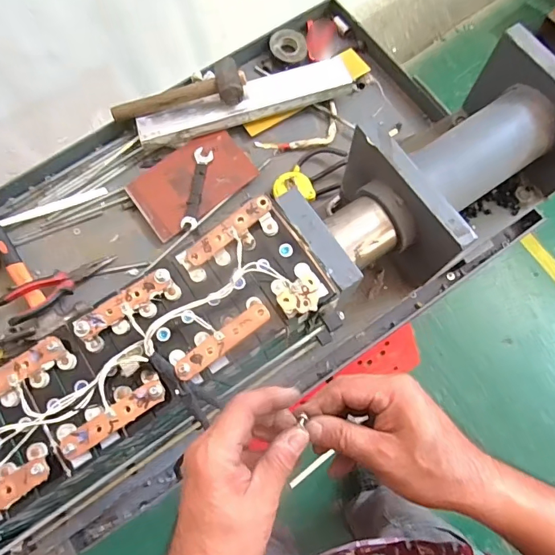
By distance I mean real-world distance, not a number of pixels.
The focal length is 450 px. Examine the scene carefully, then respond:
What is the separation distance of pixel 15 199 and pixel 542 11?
6.568ft

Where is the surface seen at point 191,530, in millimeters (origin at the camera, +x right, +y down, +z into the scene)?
(-57, 167, 294)

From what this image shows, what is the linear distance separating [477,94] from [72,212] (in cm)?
72.3

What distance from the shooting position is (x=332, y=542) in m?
1.425

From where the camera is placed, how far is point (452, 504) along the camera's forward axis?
30.7 centimetres

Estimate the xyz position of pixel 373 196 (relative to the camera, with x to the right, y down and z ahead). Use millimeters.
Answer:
(122, -103, 568)

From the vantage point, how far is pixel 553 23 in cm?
154.6

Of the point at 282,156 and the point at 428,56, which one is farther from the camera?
the point at 428,56

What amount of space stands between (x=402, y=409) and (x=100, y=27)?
4.108 ft

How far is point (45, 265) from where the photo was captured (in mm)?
810

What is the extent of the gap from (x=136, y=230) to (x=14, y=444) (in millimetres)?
451

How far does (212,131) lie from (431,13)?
1.347 m

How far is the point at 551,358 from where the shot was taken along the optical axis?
143.5 centimetres

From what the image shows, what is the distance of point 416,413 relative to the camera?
0.317 metres

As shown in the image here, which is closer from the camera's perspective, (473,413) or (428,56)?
(473,413)

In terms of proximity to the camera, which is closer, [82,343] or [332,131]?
[82,343]

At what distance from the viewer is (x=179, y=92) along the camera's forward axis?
32.37 inches

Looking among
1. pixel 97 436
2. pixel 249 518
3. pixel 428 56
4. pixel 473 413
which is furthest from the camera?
pixel 428 56

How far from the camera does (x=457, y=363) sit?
139.8cm

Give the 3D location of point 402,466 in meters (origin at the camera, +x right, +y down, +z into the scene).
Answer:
(0.087, 0.131, 0.311)

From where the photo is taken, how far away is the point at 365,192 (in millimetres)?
586

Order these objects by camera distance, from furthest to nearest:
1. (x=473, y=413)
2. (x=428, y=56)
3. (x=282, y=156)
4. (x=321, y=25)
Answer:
(x=428, y=56) > (x=473, y=413) > (x=321, y=25) > (x=282, y=156)

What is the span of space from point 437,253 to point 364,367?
784mm
